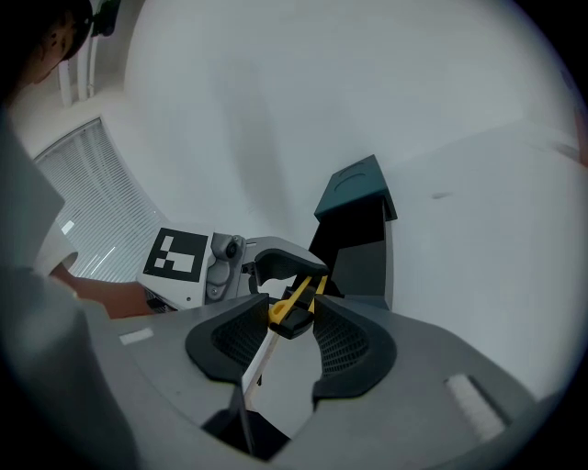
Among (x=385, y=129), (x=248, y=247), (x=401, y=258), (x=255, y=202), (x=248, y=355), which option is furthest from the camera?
(x=255, y=202)

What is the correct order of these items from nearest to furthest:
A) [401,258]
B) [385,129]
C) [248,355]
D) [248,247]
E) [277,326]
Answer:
[248,355] < [277,326] < [248,247] < [401,258] < [385,129]

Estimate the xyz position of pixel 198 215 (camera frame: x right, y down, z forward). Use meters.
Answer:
(-0.524, -0.093, 0.664)

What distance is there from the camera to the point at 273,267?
0.582 feet

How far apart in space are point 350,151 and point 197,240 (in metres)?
0.425

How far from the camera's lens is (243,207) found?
1.848ft

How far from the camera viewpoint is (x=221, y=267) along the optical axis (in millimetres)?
125

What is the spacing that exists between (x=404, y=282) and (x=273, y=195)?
18.48 inches

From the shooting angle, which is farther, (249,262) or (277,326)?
(249,262)

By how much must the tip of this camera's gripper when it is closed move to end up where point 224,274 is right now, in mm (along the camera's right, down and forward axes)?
(-61, -13, 16)

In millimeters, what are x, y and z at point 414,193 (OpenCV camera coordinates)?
(292, -96, 271)

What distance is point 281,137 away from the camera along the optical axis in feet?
1.250

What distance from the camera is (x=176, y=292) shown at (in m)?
0.090

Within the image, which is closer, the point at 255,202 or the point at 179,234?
the point at 179,234

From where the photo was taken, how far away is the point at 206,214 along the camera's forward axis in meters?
0.639

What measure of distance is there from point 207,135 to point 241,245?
21.83 inches

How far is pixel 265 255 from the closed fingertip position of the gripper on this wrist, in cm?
6.7

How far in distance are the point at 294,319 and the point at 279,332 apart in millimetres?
15

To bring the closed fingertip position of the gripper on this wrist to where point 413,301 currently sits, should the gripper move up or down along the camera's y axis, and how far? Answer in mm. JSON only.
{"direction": "down", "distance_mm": 58}

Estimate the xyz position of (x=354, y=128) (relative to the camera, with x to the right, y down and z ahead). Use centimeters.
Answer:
(16.3, -28.7, 31.5)

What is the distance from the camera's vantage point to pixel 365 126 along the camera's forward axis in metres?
0.301

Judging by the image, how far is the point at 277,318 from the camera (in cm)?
9.2

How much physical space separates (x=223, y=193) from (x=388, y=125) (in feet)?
2.071

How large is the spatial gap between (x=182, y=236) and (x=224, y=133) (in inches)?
19.30

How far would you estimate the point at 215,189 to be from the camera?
0.542 metres

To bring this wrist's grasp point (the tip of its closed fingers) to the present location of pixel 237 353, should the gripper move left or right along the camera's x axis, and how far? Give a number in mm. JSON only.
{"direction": "left", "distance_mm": 26}

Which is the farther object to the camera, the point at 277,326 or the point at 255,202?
the point at 255,202
